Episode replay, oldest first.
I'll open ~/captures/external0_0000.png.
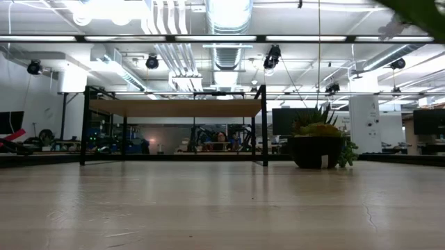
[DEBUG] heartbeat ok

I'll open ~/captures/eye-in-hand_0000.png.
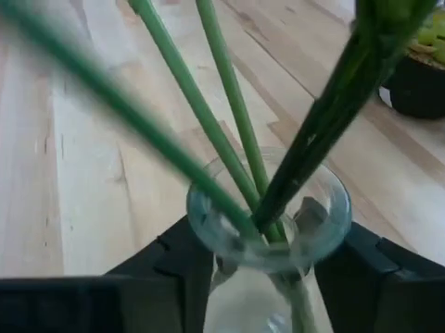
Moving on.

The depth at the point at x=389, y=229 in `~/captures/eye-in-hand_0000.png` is 187 mm.
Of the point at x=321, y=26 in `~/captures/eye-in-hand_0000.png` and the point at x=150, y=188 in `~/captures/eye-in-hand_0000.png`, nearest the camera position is the point at x=150, y=188 in `~/captures/eye-in-hand_0000.png`.
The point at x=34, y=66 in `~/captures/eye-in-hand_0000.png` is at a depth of 332 mm.
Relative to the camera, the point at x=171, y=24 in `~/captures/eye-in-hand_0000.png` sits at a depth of 391 mm.
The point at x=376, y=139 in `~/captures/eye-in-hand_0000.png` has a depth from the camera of 240 mm.
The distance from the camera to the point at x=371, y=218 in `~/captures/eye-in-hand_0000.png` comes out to 193 mm.
